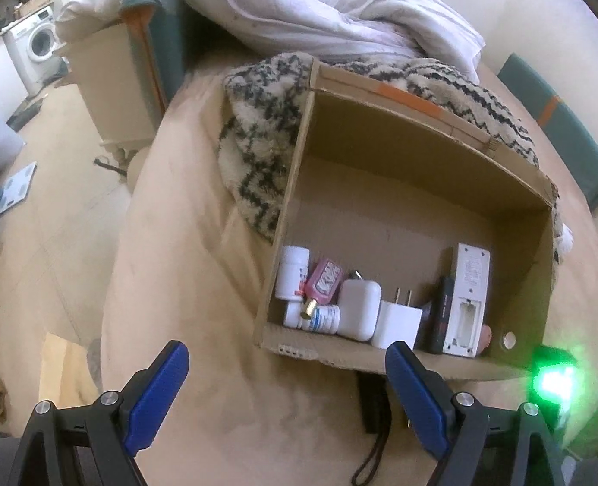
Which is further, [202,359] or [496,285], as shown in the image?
[496,285]

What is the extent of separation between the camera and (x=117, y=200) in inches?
31.03

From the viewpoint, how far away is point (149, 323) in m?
0.22

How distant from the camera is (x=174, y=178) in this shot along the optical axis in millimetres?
298

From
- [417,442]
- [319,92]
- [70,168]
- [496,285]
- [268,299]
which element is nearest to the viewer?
[268,299]

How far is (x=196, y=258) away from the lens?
0.832 ft

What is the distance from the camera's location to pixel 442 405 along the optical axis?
0.06m

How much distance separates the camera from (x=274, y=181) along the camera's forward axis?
0.867 ft

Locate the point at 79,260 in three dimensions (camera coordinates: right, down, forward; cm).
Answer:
(-73.1, 3.7, 66.7)

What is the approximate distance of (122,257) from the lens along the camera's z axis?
251 mm

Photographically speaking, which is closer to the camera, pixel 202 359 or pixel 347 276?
pixel 202 359

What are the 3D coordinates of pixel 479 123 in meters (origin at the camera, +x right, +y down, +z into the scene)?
(0.316, -0.216, 0.352)

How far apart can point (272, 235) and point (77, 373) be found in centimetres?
61.2

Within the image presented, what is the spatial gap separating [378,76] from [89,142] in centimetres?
125.2

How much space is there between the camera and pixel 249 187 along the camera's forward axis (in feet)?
0.88

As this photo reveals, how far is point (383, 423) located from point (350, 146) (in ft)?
0.88

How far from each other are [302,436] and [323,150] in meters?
0.27

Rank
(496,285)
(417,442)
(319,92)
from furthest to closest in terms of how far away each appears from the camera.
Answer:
1. (496,285)
2. (417,442)
3. (319,92)

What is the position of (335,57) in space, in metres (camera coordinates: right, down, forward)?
(0.076, -0.372, 0.433)

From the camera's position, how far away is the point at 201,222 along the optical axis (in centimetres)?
27.3

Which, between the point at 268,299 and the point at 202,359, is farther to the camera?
the point at 202,359

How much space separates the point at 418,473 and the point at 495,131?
537 millimetres

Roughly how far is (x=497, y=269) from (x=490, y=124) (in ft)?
0.93
